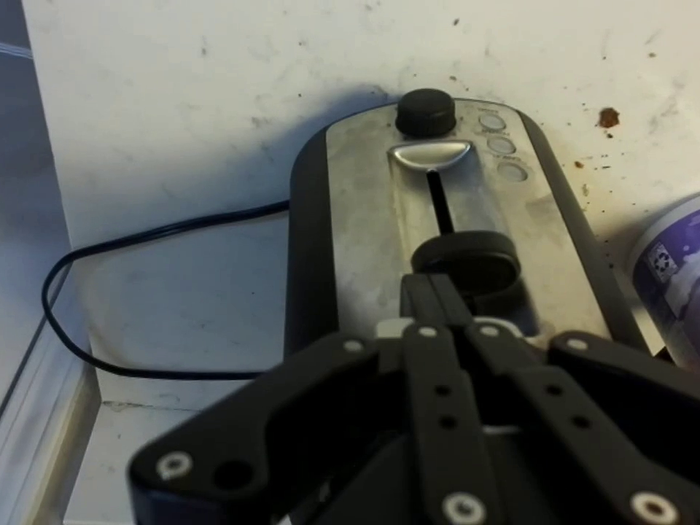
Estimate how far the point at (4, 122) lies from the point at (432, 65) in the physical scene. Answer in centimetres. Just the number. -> 77.9
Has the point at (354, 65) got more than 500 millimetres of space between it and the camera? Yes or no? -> No.
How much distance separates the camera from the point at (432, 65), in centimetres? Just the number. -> 28.5
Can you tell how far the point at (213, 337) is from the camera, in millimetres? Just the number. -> 443
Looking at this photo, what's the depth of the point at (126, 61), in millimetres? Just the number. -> 276
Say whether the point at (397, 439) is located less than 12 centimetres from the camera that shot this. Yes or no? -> Yes.
